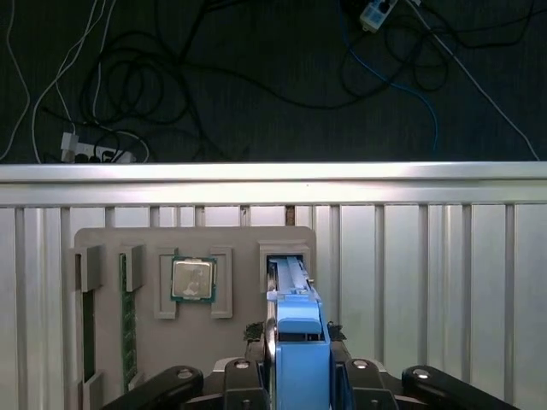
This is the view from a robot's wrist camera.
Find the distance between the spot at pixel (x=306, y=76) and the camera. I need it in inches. around 43.8 inches
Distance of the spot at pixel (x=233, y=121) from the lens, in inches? around 43.6 inches
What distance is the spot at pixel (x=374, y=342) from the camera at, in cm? around 30.2 centimeters
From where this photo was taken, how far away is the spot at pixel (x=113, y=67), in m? around 1.103 meters
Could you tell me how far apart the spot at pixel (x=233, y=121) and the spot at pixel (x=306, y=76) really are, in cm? around 28.3 centimeters
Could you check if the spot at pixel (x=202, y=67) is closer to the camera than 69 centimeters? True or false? false
